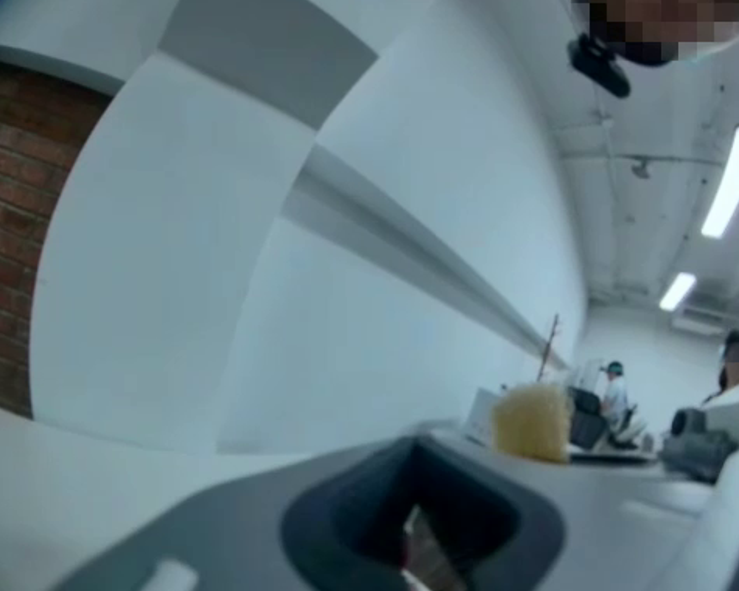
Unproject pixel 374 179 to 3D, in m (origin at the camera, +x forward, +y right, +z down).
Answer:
(0.574, 0.005, -0.294)

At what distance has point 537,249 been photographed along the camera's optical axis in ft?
4.23

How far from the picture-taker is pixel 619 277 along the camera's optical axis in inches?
103.45

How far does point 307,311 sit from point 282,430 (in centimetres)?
37.6

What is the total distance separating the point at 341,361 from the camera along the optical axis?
0.75 m

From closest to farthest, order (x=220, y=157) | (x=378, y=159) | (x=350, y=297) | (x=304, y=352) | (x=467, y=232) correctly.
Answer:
(x=220, y=157)
(x=378, y=159)
(x=304, y=352)
(x=350, y=297)
(x=467, y=232)

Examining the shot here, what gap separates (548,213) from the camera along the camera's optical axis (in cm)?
137.9

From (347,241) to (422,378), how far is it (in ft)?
2.21

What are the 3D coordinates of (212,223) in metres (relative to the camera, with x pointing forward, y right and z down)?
(0.386, -0.279, -0.130)

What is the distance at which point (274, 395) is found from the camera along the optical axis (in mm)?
637

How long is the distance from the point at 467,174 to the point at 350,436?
1079mm

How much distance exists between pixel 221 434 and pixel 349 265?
61.5 centimetres

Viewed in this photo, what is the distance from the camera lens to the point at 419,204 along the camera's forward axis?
0.67 m

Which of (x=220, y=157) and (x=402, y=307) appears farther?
(x=402, y=307)

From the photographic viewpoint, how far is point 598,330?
3253 millimetres

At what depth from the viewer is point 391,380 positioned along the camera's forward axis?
88.5 centimetres

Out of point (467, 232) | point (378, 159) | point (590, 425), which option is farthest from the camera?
point (590, 425)

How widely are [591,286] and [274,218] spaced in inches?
196.80

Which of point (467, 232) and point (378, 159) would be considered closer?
point (378, 159)

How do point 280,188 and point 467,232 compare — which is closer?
point 280,188

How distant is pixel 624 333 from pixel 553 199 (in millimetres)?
3943

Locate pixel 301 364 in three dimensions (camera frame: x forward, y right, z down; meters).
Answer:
(0.677, -0.207, 0.201)

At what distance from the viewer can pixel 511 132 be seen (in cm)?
97.0
